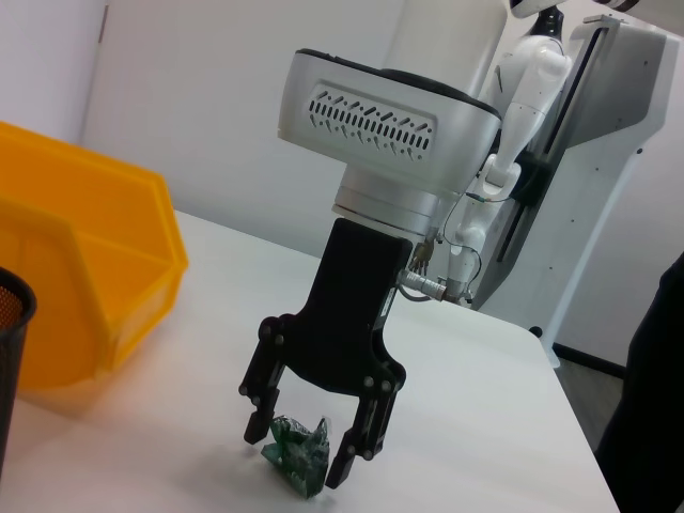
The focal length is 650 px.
(1) How far away does the spot at pixel (409, 97) sit from the point where this was shot? (Unit: mm)
Solution: ~300 mm
(2) How far is the spot at pixel (510, 162) away from the spot at pixel (445, 408)? (Unit: mm)
Solution: ~1348 mm
(3) The spot at pixel (409, 97) and the spot at pixel (292, 182): distance? (Unit: mm)
Solution: ~524 mm
